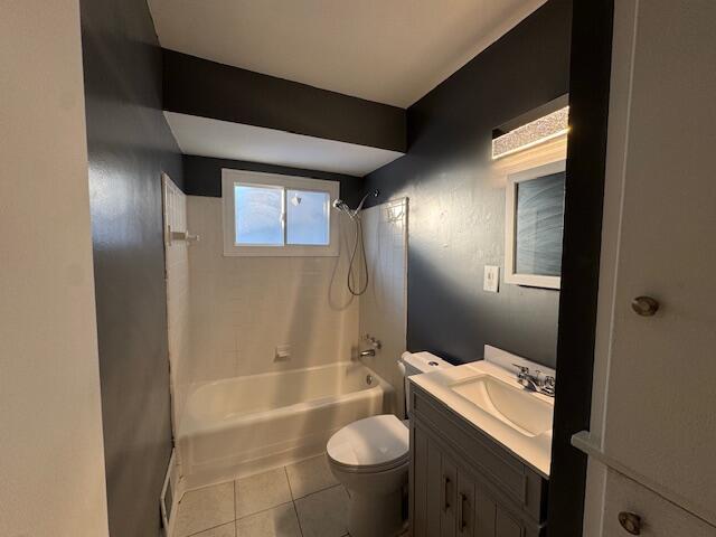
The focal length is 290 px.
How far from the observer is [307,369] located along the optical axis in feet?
9.35

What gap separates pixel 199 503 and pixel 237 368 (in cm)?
101

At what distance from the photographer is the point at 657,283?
1.47 feet

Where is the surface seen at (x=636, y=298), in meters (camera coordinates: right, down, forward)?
(0.45, 0.05, 0.47)

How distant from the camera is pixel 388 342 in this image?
245 centimetres

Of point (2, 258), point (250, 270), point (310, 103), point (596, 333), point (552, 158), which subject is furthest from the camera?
point (250, 270)

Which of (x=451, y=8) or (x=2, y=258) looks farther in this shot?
(x=451, y=8)

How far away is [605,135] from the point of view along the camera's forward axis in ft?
1.75

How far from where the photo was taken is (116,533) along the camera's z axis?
0.80 meters

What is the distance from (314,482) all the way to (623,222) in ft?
7.27

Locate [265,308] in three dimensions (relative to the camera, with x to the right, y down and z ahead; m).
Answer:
(-0.86, 0.37, 2.70)

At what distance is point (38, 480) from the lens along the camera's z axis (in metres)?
0.41

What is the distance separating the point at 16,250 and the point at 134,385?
0.86m

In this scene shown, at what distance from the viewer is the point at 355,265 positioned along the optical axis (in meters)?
2.97

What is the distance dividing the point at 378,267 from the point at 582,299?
2.07 metres

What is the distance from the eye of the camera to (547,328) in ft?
4.07

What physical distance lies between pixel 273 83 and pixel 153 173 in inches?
35.9

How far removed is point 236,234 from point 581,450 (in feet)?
8.56

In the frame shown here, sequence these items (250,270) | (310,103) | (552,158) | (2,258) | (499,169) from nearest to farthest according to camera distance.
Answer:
1. (2,258)
2. (552,158)
3. (499,169)
4. (310,103)
5. (250,270)

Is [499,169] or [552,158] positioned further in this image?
[499,169]

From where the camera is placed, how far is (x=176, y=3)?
1.27 metres

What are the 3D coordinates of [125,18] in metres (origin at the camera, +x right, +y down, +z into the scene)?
(-0.78, -0.84, 0.97)

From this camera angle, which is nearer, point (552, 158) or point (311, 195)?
point (552, 158)
